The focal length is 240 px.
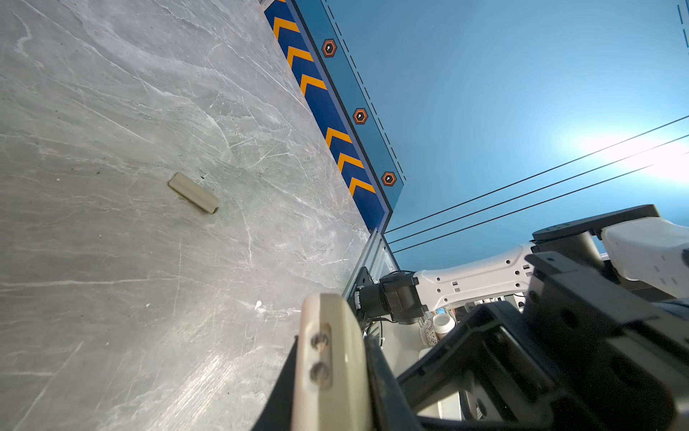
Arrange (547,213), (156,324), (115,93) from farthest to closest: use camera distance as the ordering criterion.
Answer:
1. (547,213)
2. (115,93)
3. (156,324)

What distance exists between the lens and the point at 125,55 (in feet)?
0.935

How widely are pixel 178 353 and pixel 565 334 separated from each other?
289 mm

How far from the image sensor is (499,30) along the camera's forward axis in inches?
21.85

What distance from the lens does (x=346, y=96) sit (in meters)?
0.717

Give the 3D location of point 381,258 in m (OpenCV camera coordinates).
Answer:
(0.144, 0.137, 0.752)

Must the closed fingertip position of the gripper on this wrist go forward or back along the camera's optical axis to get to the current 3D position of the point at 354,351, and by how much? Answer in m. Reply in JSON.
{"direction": "back", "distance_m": 0.022}

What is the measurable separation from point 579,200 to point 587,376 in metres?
0.742

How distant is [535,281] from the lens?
0.376 ft

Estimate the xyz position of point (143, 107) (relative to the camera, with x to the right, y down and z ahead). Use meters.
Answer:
(-0.225, -0.113, 0.283)

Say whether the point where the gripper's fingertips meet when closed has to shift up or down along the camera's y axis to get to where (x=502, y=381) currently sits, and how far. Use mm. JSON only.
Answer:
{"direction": "down", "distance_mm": 20}

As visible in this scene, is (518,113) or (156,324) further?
(518,113)

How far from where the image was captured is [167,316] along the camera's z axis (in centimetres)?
23.4

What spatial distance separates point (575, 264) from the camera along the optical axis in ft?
0.363

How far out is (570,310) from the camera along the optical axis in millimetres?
97

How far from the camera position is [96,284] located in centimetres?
20.0

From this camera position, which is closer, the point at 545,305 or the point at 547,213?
the point at 545,305

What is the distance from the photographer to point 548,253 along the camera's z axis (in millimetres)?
121

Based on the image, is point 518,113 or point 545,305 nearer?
point 545,305

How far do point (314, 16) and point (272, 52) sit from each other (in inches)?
7.05

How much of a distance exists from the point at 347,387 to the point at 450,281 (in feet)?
1.366

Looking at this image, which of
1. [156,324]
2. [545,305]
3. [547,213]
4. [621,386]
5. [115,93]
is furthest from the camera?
[547,213]

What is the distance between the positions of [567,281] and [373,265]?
59.5 centimetres

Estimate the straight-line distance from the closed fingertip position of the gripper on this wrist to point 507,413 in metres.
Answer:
0.085

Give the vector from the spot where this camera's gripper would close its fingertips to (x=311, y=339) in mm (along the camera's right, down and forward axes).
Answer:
(-6, -15, -23)

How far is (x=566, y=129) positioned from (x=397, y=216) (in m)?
0.453

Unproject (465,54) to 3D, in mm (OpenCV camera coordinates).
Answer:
(321, -359, 590)
